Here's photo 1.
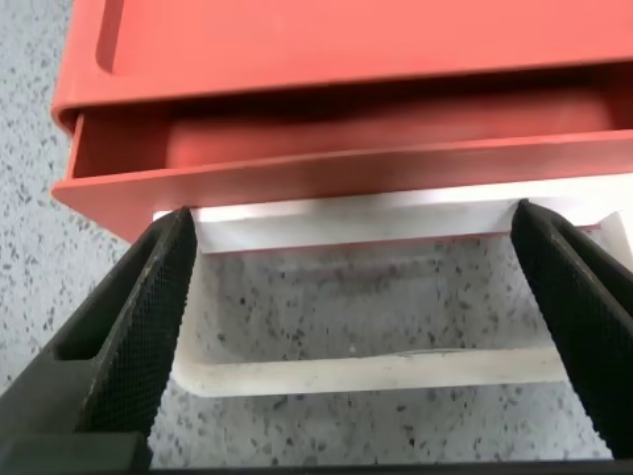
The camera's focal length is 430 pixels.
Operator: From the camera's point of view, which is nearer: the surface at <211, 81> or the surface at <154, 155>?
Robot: the surface at <211, 81>
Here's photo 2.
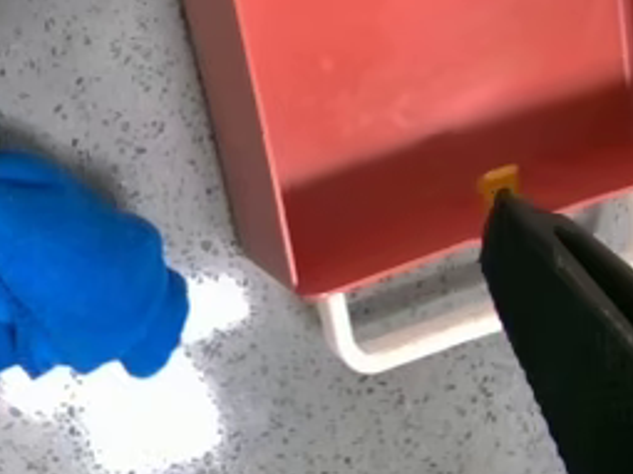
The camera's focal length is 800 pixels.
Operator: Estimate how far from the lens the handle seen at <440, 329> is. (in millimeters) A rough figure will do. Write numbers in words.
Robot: three hundred forty-four millimetres
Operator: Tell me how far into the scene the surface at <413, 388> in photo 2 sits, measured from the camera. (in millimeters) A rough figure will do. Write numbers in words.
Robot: three hundred eighty millimetres
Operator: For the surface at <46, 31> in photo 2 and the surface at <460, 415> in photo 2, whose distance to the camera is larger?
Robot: the surface at <460, 415> in photo 2
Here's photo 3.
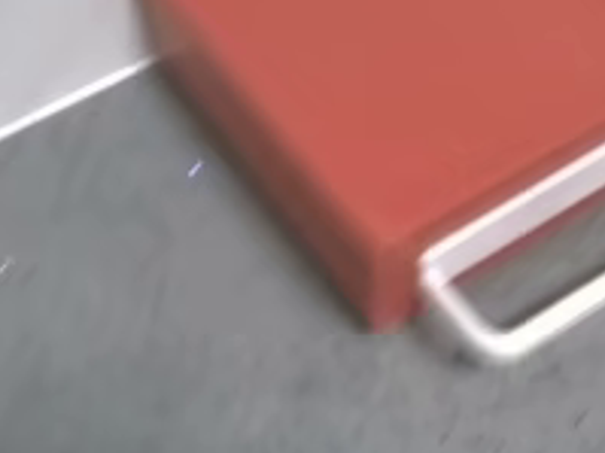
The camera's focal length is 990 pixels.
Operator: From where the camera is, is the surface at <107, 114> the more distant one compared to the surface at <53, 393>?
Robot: yes
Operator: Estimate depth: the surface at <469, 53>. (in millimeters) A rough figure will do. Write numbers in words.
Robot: four hundred sixty-two millimetres
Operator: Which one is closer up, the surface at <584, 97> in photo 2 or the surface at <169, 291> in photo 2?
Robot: the surface at <169, 291> in photo 2
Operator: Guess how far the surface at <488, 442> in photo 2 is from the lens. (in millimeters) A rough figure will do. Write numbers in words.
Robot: four hundred one millimetres
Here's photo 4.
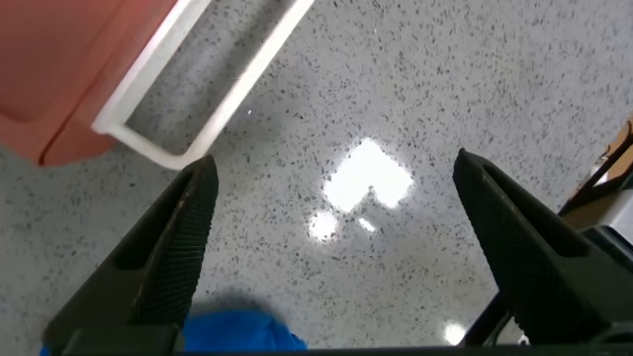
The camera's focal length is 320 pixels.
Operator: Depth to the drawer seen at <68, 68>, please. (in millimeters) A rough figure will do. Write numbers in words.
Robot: one hundred forty-one millimetres
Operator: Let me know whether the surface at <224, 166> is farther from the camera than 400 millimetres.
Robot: no
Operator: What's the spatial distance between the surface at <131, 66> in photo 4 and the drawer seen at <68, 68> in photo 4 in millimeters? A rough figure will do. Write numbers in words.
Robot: twenty-nine millimetres
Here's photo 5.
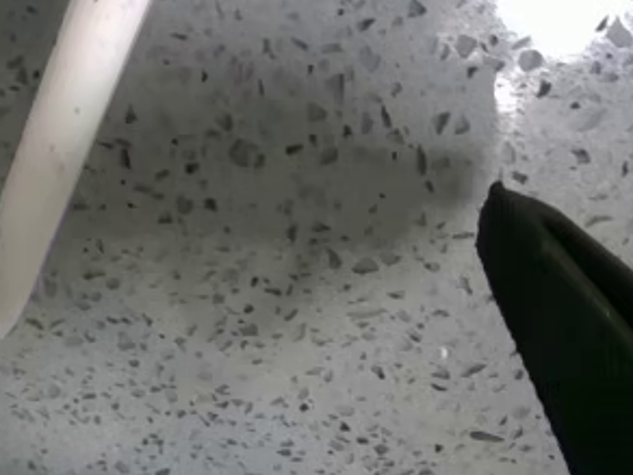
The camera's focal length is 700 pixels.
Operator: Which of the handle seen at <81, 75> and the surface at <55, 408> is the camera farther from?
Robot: the surface at <55, 408>
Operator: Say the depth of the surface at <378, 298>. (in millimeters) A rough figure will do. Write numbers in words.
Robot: one hundred fifty-seven millimetres
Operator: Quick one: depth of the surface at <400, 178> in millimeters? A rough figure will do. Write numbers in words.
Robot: one hundred forty-four millimetres
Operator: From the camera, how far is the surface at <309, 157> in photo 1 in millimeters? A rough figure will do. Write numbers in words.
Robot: one hundred two millimetres
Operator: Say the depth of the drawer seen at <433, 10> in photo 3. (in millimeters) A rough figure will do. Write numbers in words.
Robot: four hundred seventy-nine millimetres
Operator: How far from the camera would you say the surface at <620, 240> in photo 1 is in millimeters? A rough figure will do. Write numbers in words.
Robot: one hundred twenty-four millimetres
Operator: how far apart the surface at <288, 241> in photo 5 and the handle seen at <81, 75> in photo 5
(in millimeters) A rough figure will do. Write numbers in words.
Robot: sixty-six millimetres
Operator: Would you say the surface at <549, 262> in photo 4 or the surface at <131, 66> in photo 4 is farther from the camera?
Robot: the surface at <131, 66> in photo 4
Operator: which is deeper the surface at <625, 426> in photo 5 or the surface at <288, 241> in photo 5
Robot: the surface at <288, 241> in photo 5
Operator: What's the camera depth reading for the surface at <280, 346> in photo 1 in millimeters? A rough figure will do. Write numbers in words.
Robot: one hundred sixty-nine millimetres
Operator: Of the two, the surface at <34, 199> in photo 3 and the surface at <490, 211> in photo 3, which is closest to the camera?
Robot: the surface at <490, 211> in photo 3
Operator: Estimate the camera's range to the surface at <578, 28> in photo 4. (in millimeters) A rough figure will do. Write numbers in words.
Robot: two hundred seventy-eight millimetres
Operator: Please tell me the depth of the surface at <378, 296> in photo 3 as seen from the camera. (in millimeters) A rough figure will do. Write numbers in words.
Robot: four hundred twenty-seven millimetres
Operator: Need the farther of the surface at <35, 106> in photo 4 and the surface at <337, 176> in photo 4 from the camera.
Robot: the surface at <337, 176> in photo 4
